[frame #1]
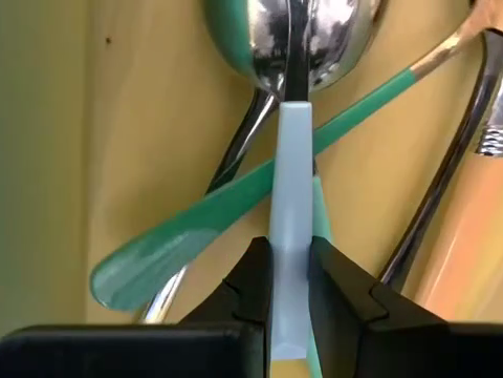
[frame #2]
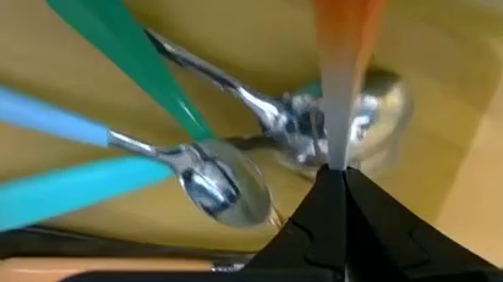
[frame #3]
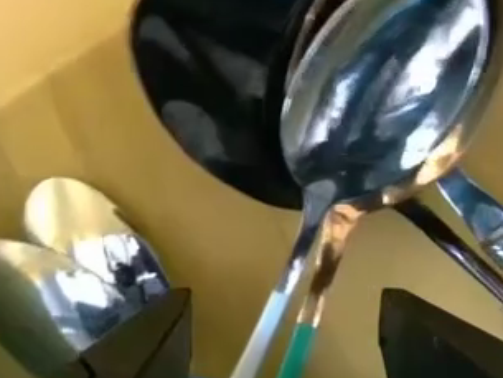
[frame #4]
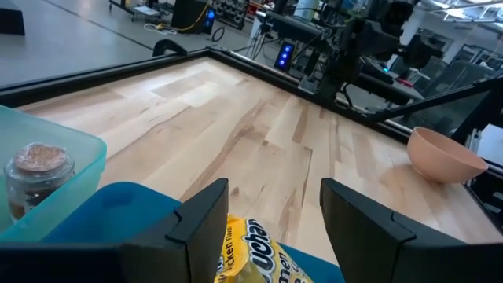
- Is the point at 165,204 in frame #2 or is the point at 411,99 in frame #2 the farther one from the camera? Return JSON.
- {"answer": "point at 165,204 in frame #2"}
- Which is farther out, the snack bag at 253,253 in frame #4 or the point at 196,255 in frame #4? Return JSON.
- {"answer": "snack bag at 253,253 in frame #4"}
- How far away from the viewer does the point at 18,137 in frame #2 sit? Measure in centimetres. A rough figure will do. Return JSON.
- {"answer_cm": 18}
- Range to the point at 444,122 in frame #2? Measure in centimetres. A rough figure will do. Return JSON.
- {"answer_cm": 16}
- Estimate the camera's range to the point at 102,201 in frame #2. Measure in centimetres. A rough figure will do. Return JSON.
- {"answer_cm": 18}
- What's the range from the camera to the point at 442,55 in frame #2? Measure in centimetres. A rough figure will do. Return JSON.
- {"answer_cm": 15}
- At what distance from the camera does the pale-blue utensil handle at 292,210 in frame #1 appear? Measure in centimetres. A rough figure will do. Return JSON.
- {"answer_cm": 10}
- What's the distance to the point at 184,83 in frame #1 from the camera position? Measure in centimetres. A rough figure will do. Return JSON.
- {"answer_cm": 10}
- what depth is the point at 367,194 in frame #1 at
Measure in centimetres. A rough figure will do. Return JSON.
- {"answer_cm": 12}
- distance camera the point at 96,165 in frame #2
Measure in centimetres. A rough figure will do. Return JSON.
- {"answer_cm": 17}
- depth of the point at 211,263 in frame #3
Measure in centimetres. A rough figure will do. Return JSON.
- {"answer_cm": 14}
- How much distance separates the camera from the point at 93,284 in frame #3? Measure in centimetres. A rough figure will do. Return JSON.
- {"answer_cm": 13}
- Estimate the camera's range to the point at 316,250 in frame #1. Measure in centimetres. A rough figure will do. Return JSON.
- {"answer_cm": 9}
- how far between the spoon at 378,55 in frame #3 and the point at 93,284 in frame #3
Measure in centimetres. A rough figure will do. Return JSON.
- {"answer_cm": 9}
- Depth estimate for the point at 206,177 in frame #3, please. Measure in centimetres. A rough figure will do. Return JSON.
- {"answer_cm": 14}
